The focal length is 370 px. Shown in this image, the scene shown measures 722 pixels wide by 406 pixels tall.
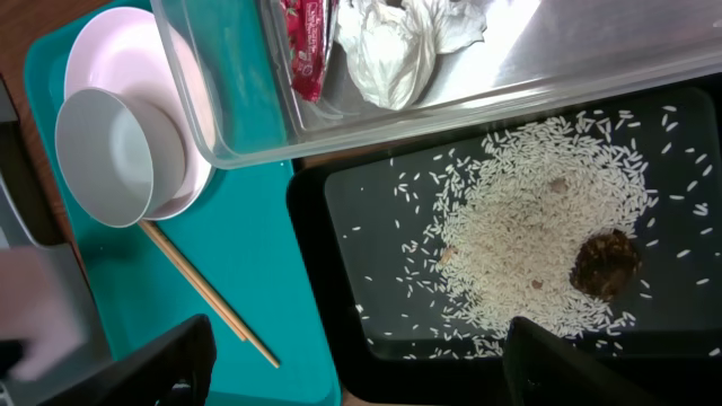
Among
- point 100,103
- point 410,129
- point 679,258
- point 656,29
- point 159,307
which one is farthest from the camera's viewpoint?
point 159,307

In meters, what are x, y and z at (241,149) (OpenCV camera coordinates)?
(-0.068, -0.031, 0.215)

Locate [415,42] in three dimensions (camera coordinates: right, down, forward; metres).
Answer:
(0.032, -0.089, 0.203)

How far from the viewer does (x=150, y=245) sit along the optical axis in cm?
38.8

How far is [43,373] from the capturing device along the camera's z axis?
396 millimetres

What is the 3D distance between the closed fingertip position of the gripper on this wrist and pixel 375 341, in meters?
0.234

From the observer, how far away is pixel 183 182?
1.124 ft

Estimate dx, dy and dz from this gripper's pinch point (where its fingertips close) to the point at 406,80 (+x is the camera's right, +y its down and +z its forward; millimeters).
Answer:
(29, -106, 120)

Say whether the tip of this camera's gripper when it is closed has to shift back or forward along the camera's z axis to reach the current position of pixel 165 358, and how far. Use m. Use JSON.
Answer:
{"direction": "back", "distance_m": 0.023}

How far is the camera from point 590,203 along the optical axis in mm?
226

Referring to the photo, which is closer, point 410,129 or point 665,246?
point 410,129

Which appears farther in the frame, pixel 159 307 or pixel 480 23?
pixel 159 307

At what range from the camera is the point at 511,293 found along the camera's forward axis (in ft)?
0.845

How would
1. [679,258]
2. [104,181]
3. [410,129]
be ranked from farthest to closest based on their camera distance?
1. [104,181]
2. [679,258]
3. [410,129]

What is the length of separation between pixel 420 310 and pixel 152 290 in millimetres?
300

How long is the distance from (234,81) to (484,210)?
190 mm

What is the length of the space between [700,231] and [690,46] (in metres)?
0.104

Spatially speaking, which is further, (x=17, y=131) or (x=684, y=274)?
(x=17, y=131)

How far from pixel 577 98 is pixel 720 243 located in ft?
0.527

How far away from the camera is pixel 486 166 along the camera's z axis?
0.246 m

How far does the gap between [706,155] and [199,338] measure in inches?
10.50

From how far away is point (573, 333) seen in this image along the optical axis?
0.249 meters

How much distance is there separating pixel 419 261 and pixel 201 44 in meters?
0.205

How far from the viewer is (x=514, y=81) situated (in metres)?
0.227

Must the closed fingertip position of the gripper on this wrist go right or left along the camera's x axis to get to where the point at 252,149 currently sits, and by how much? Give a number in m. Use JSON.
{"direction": "left", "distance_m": 0.065}

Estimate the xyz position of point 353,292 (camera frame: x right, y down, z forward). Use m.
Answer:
(-0.004, 0.077, 0.308)

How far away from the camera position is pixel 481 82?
23.4cm
